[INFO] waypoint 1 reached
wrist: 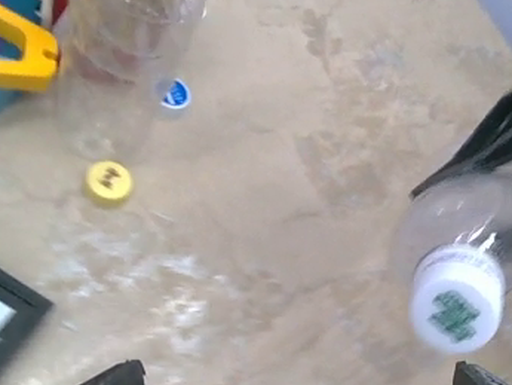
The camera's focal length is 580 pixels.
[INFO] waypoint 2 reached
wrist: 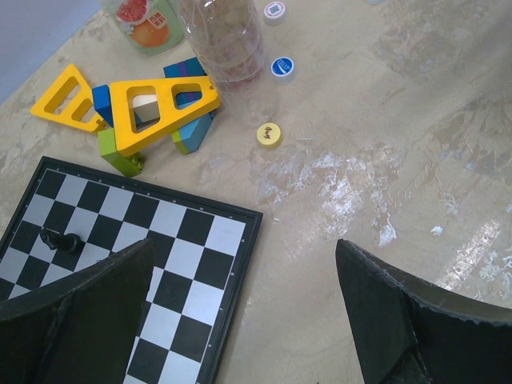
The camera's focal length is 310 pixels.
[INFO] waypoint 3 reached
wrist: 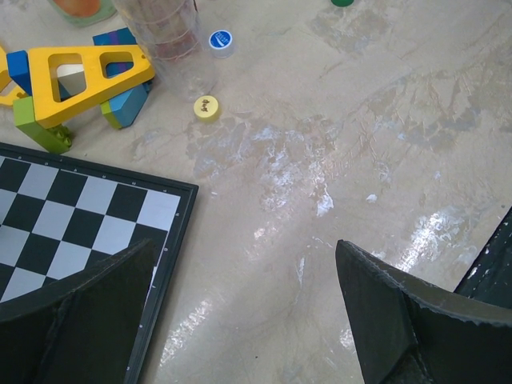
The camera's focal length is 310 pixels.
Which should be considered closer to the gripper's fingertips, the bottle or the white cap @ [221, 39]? bottle
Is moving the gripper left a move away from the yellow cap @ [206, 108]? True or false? false
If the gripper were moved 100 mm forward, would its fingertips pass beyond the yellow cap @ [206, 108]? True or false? false
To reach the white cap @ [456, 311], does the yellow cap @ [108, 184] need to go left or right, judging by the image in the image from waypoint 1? right
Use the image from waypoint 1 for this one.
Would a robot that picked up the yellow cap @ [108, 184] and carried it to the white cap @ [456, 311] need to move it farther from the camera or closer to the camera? closer
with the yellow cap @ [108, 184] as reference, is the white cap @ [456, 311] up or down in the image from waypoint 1 down
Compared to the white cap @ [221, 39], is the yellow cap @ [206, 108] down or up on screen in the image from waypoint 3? down
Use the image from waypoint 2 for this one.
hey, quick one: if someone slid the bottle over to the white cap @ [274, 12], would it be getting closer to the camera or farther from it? farther
